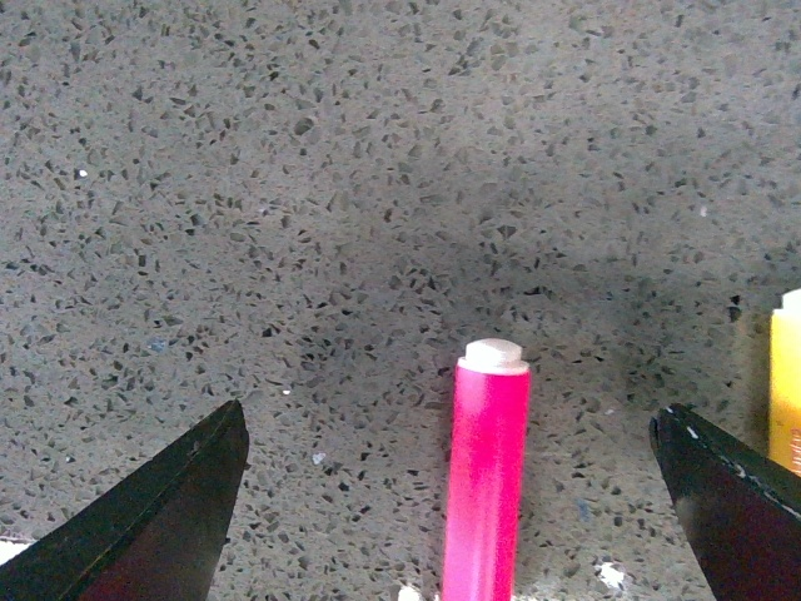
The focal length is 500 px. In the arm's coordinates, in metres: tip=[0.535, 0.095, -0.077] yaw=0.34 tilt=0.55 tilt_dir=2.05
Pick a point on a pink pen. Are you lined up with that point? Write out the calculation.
Pink pen: pixel (487, 476)
Where the gripper would land: (440, 406)
Offset right in the image ≈ 0.011 m
Offset up in the image ≈ -0.012 m
Image right, in the arm's axes = (cos(yaw), sin(yaw)) = (cos(0.34), sin(0.34)) = (0.943, 0.333)
Image up, in the arm's axes = (-sin(yaw), cos(yaw)) = (-0.333, 0.943)
Move = offset right × image right + offset up × image up = 0.011 × (0.943, 0.333) + (-0.012) × (-0.333, 0.943) = (0.014, -0.008) m
Target = tip + move = (0.535, 0.095) + (0.014, -0.008) = (0.549, 0.087) m
Distance to move = √(0.014² + (-0.008)²) = 0.016 m
Lined up (within 0.02 m)? 0.016 < 0.02, so yes
